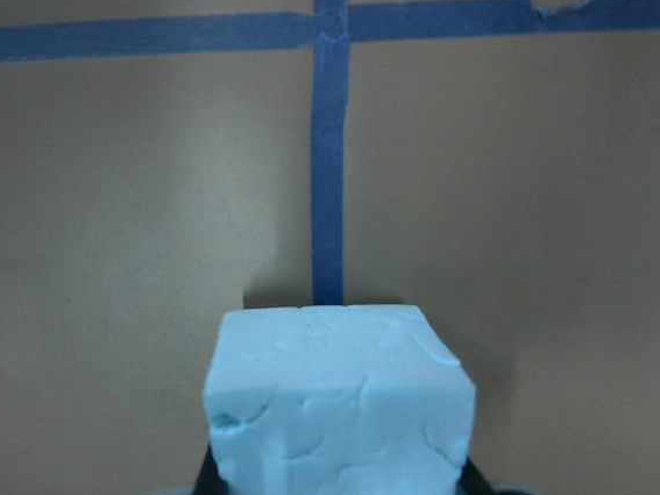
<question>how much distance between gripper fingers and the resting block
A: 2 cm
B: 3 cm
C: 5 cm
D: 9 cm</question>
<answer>C: 5 cm</answer>
